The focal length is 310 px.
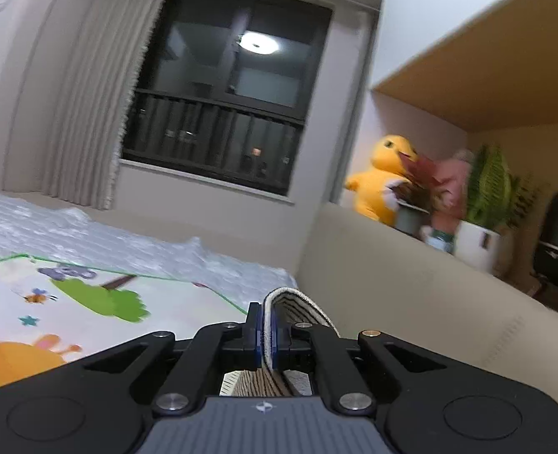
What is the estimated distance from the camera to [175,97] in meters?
2.04

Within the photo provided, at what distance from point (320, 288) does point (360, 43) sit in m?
1.86

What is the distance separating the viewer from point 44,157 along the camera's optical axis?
1825 mm

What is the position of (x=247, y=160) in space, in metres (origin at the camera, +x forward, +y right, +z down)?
(2.198, -0.224, -0.481)

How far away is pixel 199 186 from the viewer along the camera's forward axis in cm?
206.8

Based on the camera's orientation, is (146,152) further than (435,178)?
Yes

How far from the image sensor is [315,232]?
1.24 m

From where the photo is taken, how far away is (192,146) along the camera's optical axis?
2.15 meters

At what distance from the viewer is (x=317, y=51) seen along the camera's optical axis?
79.09 inches

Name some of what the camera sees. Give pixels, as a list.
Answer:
- sleeve cuff (293, 309)

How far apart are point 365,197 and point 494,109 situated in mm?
611

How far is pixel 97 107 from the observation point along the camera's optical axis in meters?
1.82

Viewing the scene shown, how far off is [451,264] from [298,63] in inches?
82.48

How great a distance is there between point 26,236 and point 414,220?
1.26m

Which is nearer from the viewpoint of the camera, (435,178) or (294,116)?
(435,178)

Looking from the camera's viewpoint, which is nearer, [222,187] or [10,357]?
[10,357]

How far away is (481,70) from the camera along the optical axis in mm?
664

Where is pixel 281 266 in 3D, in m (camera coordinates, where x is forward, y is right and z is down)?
(2.150, 0.020, 0.274)
